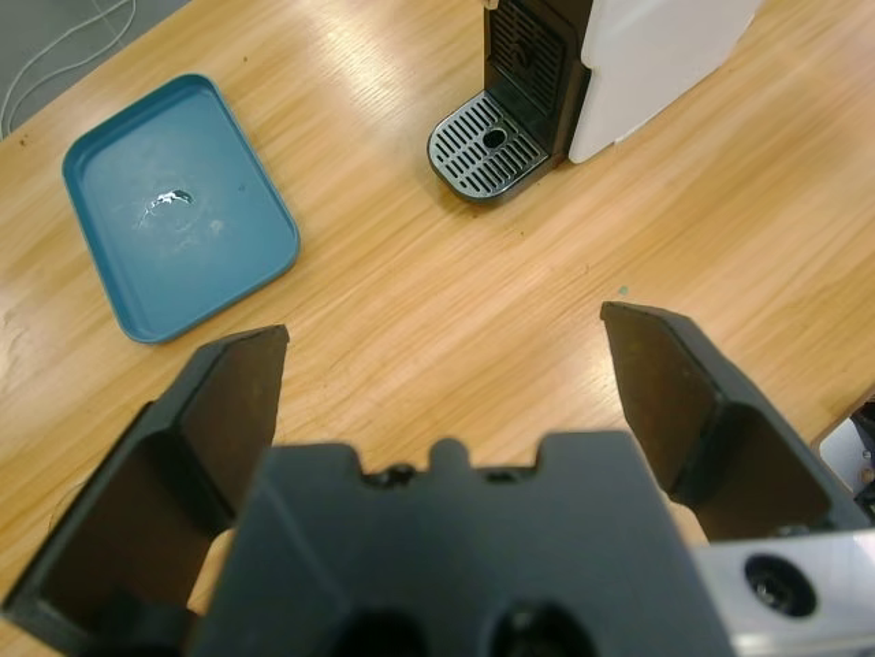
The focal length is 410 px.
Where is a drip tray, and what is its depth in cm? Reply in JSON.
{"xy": [481, 151], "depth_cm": 32.8}
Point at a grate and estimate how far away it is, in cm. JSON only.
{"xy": [527, 51], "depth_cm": 26.2}
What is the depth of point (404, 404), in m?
0.319
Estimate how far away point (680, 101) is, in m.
0.348
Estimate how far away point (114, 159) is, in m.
0.387
